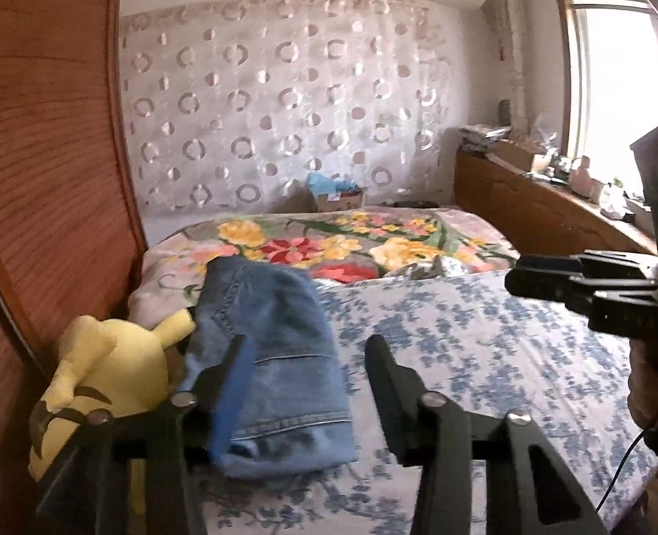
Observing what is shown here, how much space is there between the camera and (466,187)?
2.051m

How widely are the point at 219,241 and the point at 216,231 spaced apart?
0.380ft

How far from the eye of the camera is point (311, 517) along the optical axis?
0.593ft

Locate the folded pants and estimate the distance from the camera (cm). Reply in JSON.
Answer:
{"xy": [268, 347], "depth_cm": 29.1}

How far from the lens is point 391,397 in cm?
8.3

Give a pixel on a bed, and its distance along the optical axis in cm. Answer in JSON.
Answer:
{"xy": [462, 332], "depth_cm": 37.6}

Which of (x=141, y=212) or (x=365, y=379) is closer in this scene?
(x=365, y=379)

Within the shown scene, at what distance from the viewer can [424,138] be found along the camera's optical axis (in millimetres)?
1974

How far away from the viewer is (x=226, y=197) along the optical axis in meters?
1.941

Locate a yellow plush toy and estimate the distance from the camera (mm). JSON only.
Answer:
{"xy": [107, 371], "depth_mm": 360}

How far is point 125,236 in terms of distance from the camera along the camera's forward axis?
0.886 metres

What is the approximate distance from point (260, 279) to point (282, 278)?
0.087ft

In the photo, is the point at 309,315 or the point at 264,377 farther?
the point at 309,315

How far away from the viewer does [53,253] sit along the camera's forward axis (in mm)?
482

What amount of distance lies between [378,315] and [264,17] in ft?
6.445

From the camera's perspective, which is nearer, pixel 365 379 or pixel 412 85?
pixel 365 379

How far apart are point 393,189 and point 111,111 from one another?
6.144 ft

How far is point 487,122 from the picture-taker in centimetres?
198.5

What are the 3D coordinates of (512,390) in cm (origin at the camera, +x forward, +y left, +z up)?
(28.5, -22.0, -14.4)

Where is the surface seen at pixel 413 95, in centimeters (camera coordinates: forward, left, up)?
(180.5, -61.2, 120.5)
